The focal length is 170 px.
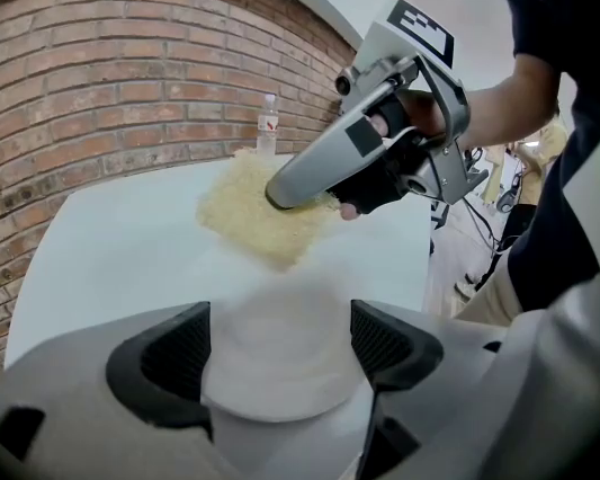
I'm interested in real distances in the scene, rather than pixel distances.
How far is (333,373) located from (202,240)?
17.5 centimetres

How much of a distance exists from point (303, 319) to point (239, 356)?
52 mm

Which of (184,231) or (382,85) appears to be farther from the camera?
(184,231)

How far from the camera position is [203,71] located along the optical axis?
0.982 feet

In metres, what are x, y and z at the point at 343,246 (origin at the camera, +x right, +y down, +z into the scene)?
(0.054, 0.008, 0.207)

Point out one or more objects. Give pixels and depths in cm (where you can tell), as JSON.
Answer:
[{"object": "plate", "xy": [281, 354], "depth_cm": 9.9}, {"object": "brick wall", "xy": [91, 80]}]

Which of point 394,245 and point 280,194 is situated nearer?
point 280,194

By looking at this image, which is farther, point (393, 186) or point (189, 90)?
point (189, 90)

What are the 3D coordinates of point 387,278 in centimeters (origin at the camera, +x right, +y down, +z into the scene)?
(9.2, 4.2, 17.1)

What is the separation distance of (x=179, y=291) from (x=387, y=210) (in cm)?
36.2

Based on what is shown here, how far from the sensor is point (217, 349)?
92mm

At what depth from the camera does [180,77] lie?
0.268m

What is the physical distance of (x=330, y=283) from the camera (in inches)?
6.16

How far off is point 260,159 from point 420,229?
300 millimetres

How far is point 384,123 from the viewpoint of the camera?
103 millimetres

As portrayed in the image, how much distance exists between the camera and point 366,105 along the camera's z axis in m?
0.094

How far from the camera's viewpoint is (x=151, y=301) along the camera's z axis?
0.104 meters

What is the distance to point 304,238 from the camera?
0.132 metres
